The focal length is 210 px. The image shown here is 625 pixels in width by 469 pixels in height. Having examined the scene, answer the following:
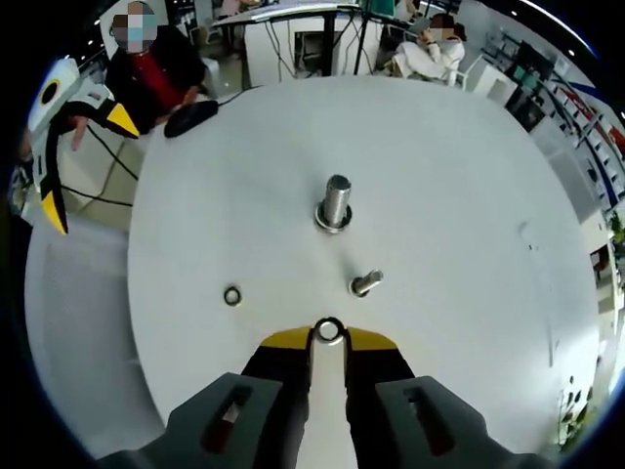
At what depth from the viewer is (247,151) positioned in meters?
0.249

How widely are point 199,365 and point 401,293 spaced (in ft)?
0.706

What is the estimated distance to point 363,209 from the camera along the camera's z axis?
0.729 feet

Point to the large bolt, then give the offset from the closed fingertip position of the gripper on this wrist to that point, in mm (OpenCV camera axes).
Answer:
(334, 204), offset (7, -89, 39)

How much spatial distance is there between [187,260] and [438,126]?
45.2 cm

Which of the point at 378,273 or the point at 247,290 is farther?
the point at 247,290

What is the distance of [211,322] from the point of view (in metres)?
0.169

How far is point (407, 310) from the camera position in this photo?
183mm

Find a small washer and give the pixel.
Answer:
[329,331]

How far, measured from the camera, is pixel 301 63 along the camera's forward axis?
1607mm

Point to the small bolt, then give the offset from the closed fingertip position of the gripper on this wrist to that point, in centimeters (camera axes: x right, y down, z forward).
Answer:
[366,283], offset (3.0, -2.8, 2.5)

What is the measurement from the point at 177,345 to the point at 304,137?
0.300 m

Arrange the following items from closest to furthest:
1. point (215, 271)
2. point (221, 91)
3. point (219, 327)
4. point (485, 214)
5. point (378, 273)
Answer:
point (378, 273), point (219, 327), point (215, 271), point (485, 214), point (221, 91)

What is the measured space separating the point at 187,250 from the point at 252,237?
0.261 ft

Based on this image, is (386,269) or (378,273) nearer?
(378,273)

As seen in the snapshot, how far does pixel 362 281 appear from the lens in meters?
0.158

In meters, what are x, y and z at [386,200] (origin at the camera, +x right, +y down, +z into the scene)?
(0.076, -0.044, 0.229)

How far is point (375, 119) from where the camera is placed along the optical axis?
0.950 ft

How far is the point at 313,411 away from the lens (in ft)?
0.469

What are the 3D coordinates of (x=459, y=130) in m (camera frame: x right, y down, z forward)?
(0.284, -0.222, 0.311)
